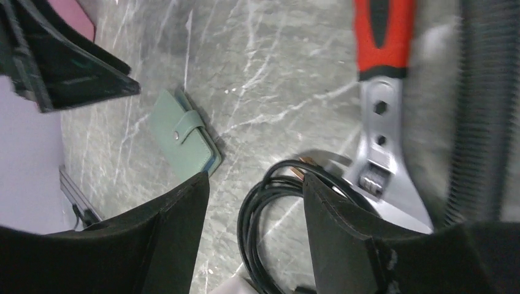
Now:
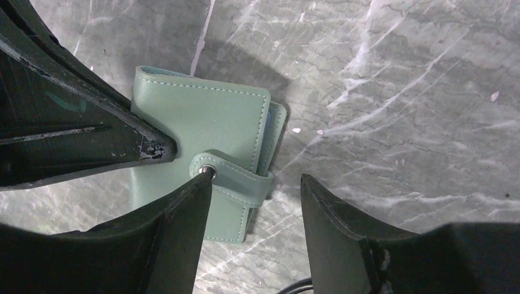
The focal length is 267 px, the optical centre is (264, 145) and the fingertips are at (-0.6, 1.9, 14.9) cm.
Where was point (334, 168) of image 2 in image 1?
[253, 105]
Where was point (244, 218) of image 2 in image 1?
[216, 154]
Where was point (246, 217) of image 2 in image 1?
[217, 153]
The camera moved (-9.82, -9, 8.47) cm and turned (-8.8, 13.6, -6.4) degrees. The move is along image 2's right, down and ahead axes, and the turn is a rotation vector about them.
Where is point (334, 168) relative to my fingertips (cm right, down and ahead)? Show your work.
Same point in image 1: (253, 105)
Lens distortion: small
Corrected for the turn = (253, 105) rotated by (8.8, -13.6, 6.4) degrees = (193, 54)
Shift in x = 193 − 334 = -141 px
Pixels from centre = 193 − 264 = -71 px
Depth = (focal length × move right − pixels from centre × move ahead) / shift = (267 × (-9.82) − (-71) × 8.47) / (-141) = (-2621.94 − (-601.37)) / (-141) = -2020.57 / (-141) = 14.3 cm
Right of the camera = (x − centre x) × depth / focal length = (334 − 264) × 14.3 / 267 = 3.7 cm
Down from the camera = (y − centre y) × depth / focal length = (168 − 145) × 14.3 / 267 = 1.2 cm
From the fingertips = (right, down, depth) − fingertips = (3.7, 1.2, 14.3) − (-0.6, 1.9, 14.9) = (4.3, -0.7, -0.6) cm
Would the fingertips close on that exact spot? maybe
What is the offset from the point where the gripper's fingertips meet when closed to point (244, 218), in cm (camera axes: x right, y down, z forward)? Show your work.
Same point in image 1: (216, 154)
Lens distortion: small
Corrected for the turn = (216, 154) rotated by (8.8, -13.6, 6.4) degrees = (147, 102)
Shift in y = 102 − 218 = -116 px
Pixels from centre = 102 − 145 = -43 px
Depth = (focal length × move down − pixels from centre × move ahead) / shift = (267 × (-9) − (-43) × 8.47) / (-116) = (-2403 − (-364.21)) / (-116) = -2038.79 / (-116) = 17.6 cm
Right of the camera = (x − centre x) × depth / focal length = (244 − 264) × 17.6 / 267 = -1.3 cm
Down from the camera = (y − centre y) × depth / focal length = (218 − 145) × 17.6 / 267 = 4.8 cm
From the fingertips = (right, down, depth) − fingertips = (-1.3, 4.8, 17.6) − (-0.6, 1.9, 14.9) = (-0.7, 2.9, 2.7) cm
Would the fingertips close on that exact spot? no
